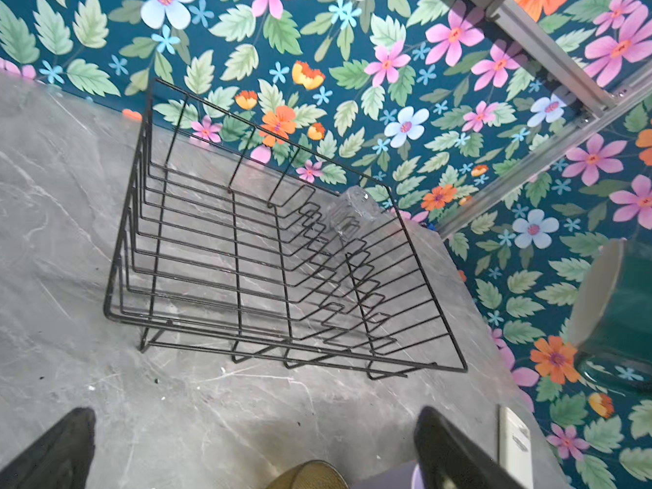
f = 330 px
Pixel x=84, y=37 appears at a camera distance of 16.3 in.
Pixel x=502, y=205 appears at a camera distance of 37.1 in.
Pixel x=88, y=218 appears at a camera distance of 13.9 in.
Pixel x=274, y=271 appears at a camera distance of 19.9 in.
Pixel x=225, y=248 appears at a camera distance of 18.5 in.
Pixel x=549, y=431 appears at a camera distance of 31.1 in.
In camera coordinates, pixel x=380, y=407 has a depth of 19.7 in.
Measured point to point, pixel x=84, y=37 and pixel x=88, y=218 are 10.6 in apart.
